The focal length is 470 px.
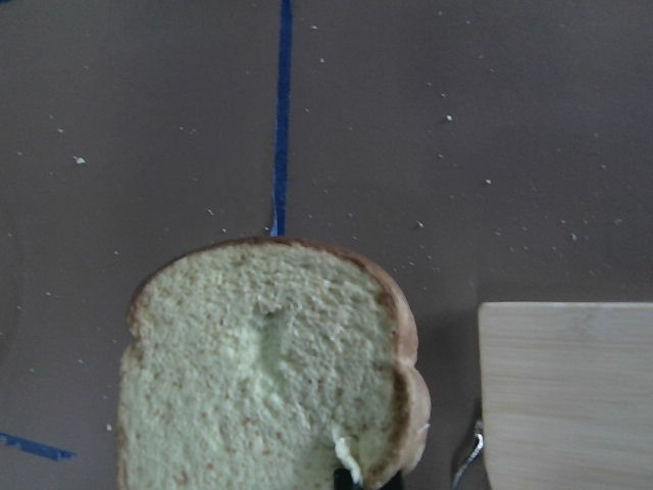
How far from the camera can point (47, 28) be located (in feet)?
1.346

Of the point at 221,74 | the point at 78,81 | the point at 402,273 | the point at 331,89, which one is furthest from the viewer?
the point at 78,81

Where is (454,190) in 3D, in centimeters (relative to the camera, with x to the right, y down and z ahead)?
(7.2, -3.0, 26.9)

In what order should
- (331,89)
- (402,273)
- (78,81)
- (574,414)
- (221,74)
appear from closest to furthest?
(574,414)
(402,273)
(331,89)
(221,74)
(78,81)

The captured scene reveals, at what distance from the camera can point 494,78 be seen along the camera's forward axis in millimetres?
263

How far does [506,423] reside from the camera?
229 mm

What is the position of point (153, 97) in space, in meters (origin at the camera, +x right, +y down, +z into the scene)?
(-0.133, -0.111, 0.359)

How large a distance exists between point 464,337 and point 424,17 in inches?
7.39

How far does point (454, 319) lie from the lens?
0.266 m

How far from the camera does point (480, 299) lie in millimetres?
261

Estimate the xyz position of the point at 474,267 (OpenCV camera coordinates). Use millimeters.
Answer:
(82, 14, 263)

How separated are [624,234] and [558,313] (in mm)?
55

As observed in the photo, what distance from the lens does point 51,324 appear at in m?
0.394

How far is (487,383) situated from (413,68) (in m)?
0.182

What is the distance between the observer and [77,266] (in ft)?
1.262

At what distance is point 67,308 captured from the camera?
0.387 meters

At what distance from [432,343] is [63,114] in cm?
35.2

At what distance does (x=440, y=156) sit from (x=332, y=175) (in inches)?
2.67

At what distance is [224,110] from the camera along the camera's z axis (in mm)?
333

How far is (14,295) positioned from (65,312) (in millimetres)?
66

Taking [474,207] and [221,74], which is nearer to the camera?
[474,207]

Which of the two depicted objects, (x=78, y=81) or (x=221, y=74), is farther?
(x=78, y=81)
